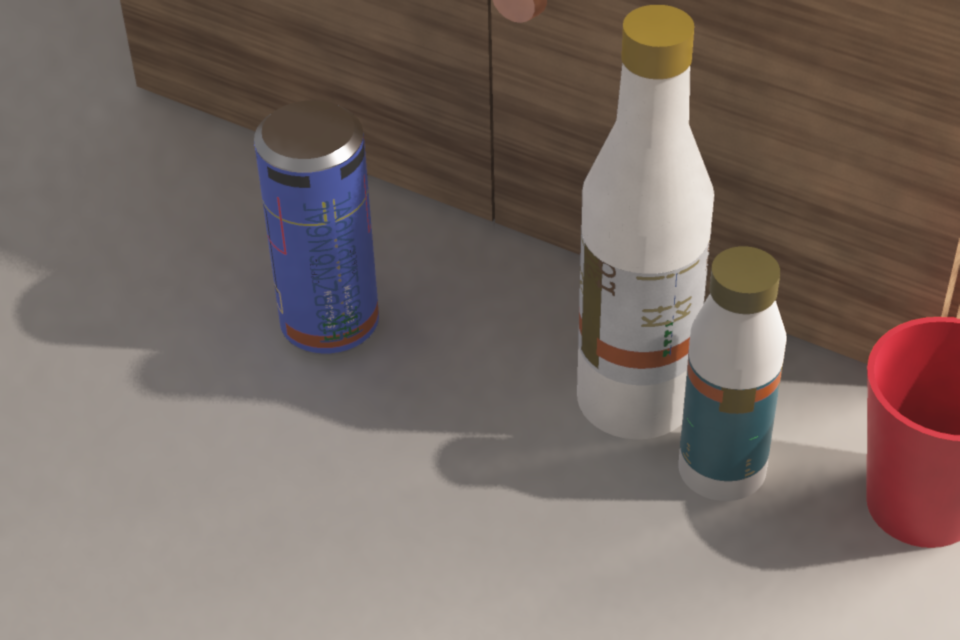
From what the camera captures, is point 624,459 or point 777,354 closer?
point 777,354

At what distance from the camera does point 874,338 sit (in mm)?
905

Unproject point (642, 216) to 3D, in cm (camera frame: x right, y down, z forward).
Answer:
(7.2, -4.6, 78.9)

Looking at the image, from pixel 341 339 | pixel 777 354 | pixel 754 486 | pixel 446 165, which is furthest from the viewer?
pixel 446 165

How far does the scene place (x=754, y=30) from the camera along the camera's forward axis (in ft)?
2.69

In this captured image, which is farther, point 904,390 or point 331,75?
point 331,75

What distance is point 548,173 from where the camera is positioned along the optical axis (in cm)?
95.4

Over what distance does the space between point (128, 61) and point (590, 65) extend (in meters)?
0.36

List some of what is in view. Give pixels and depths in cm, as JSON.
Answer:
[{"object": "can", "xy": [318, 225], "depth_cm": 86.6}]

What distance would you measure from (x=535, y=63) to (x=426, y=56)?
69mm

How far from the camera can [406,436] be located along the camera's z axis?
895 millimetres

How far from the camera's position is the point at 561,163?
0.94m

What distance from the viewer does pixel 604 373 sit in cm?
86.5

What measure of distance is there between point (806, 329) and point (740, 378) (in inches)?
5.50

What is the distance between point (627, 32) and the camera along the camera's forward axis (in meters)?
0.74

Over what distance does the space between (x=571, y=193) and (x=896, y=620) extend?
0.945 feet

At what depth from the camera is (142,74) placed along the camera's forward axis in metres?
1.09

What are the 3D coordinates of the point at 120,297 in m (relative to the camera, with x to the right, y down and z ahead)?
(-0.197, -0.012, 0.970)
